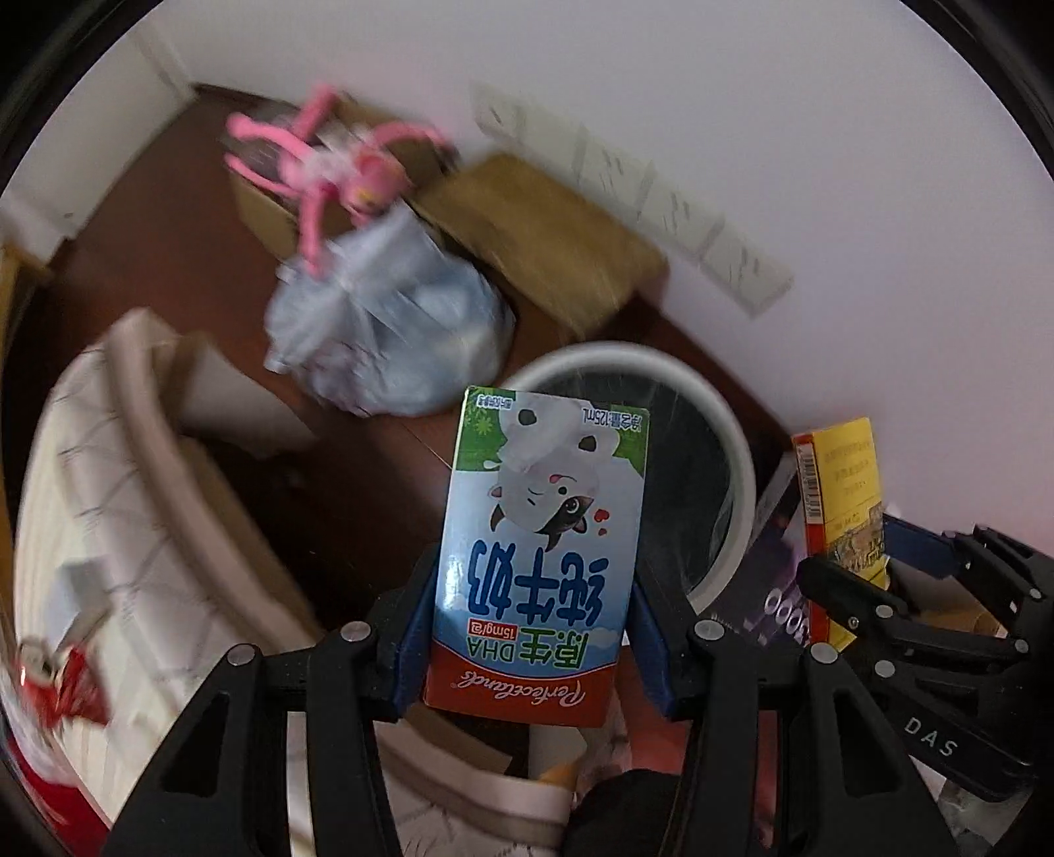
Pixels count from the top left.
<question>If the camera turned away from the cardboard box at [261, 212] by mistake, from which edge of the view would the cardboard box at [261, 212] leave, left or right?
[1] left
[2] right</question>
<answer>[1]</answer>
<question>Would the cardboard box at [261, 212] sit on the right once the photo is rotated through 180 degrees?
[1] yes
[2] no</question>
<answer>[1]</answer>
